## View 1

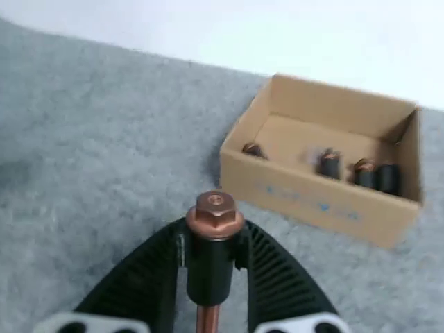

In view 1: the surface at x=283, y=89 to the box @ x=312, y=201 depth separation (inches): 4
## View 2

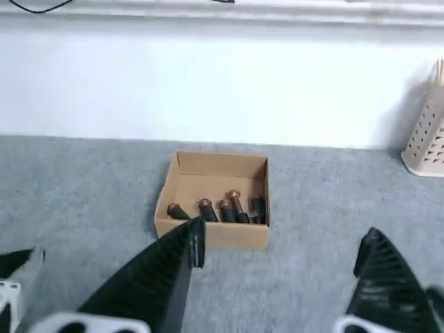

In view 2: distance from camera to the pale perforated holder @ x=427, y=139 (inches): 20
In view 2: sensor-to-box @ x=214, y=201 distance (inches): 19
